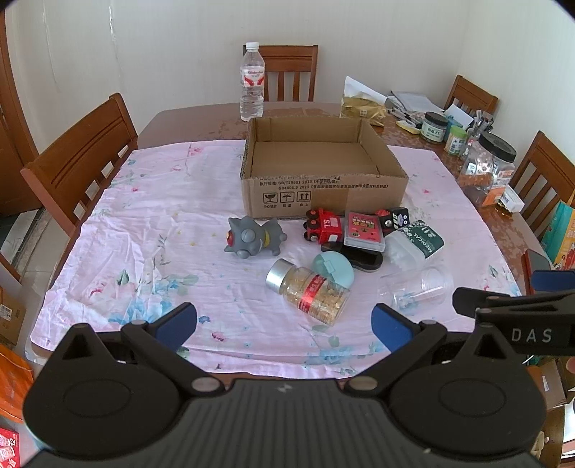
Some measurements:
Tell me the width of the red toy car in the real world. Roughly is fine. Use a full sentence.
Measured across, the red toy car comes to 52mm.
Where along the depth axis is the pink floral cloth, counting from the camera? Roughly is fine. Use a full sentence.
The camera sees the pink floral cloth at a depth of 354mm.
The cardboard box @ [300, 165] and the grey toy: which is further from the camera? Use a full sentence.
Of the cardboard box @ [300, 165] and the grey toy, the more remote from the camera is the cardboard box.
